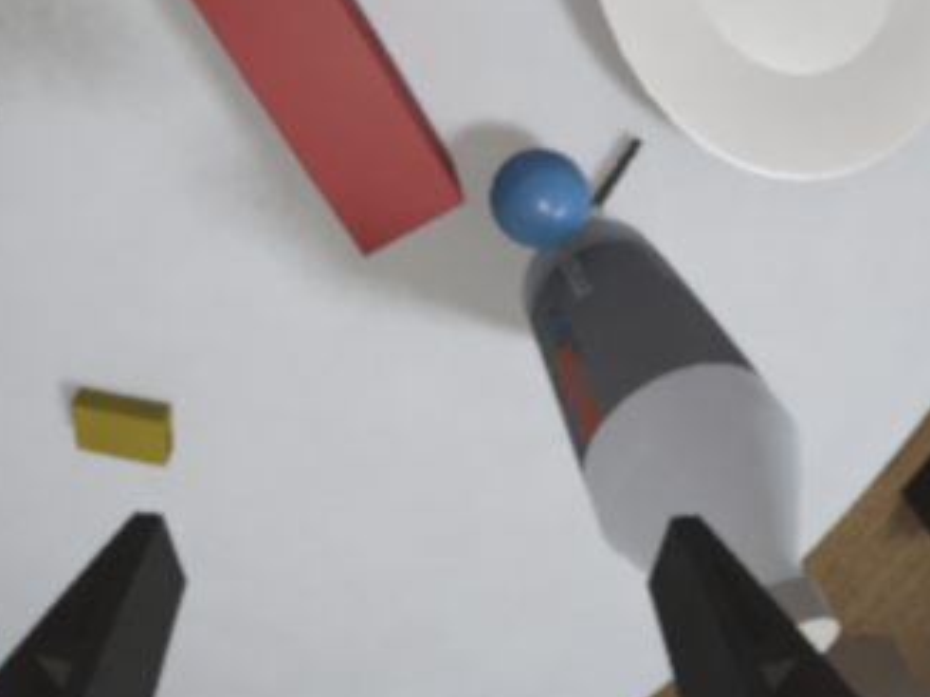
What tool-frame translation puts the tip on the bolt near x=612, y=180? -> Right: 81 mm, up: 8 mm and forward: 186 mm.
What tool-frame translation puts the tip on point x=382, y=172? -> Left: 11 mm, up: 24 mm and forward: 135 mm.
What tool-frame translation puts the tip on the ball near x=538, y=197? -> Right: 43 mm, up: 10 mm and forward: 153 mm.
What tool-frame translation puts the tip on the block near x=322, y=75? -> Left: 29 mm, up: 57 mm and forward: 133 mm.
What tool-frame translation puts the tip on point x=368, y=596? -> Left: 38 mm, down: 272 mm and forward: 198 mm.
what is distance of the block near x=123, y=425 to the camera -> Approximately 292 mm.
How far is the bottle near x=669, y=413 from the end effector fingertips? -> Approximately 95 mm.
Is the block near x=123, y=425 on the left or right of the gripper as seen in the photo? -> Left.
